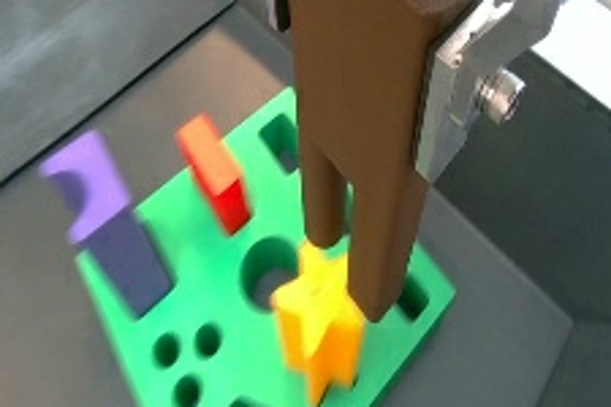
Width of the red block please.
1.2 inches

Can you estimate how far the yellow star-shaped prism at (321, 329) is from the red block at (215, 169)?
6.0 inches

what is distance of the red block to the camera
13.4 inches

